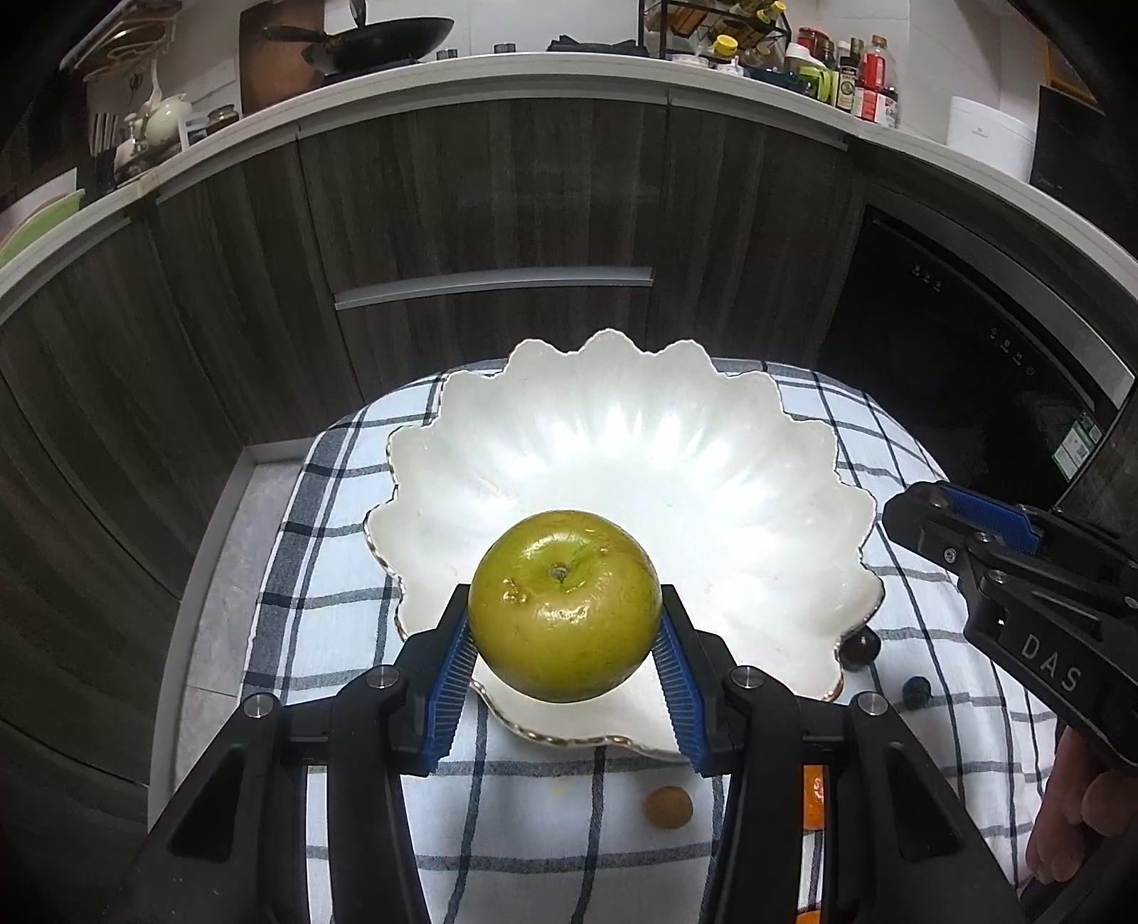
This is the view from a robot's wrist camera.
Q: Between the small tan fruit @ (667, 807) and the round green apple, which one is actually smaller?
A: small tan fruit
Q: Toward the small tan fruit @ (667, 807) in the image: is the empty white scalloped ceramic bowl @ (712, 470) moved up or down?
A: down
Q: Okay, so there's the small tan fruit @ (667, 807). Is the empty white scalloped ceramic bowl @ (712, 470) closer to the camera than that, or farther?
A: farther
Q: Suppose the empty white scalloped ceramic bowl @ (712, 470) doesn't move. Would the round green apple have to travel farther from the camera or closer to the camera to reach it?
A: farther
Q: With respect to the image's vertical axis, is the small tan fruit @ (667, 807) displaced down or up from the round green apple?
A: down
